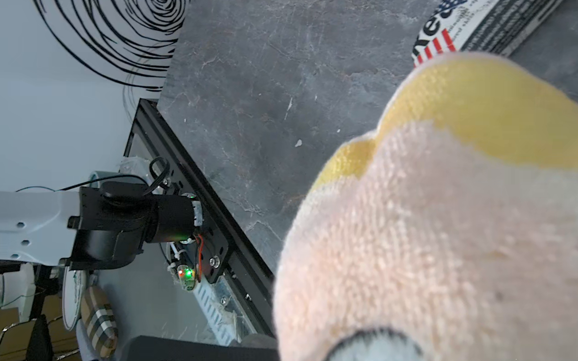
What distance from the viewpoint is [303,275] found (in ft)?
0.232

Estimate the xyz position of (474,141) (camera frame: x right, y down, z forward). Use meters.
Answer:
(0.042, -0.008, 0.064)

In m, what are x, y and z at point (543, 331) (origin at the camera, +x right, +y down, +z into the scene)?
(0.043, 0.024, 0.045)

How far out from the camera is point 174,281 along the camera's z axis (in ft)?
1.721

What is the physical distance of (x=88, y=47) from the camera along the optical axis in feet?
1.948

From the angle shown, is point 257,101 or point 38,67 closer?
point 257,101

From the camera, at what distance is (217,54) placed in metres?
0.490

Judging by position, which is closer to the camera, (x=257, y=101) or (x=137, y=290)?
(x=257, y=101)

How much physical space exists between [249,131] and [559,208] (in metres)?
0.387

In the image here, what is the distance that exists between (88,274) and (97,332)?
20.0 centimetres

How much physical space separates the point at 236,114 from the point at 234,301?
0.235 metres

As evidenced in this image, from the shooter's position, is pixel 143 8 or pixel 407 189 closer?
pixel 407 189

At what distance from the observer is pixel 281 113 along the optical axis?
0.378 metres

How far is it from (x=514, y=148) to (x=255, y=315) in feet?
1.203

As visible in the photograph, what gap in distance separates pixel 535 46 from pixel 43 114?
724mm

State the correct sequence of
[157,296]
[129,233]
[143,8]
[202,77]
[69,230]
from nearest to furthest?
1. [69,230]
2. [129,233]
3. [202,77]
4. [157,296]
5. [143,8]

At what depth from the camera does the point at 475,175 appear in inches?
2.34

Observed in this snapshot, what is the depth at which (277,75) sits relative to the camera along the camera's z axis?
38.9 centimetres

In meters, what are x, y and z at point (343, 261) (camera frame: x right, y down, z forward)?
(0.012, 0.016, 0.063)

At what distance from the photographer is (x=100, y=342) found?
0.642 metres

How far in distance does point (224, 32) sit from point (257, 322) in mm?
383

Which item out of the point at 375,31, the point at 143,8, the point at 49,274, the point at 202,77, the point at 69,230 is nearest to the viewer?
the point at 375,31

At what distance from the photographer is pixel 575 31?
176mm
